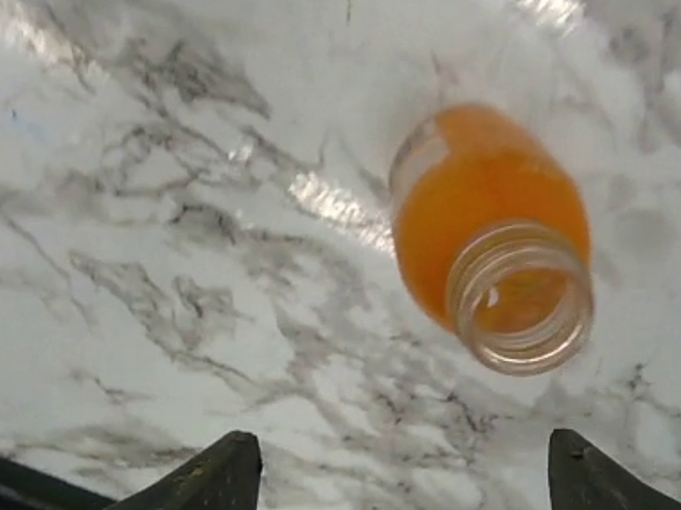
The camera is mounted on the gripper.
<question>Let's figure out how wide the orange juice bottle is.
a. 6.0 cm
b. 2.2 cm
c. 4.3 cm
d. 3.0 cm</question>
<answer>a. 6.0 cm</answer>
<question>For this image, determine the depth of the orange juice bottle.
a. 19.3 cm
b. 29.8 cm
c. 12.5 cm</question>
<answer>a. 19.3 cm</answer>
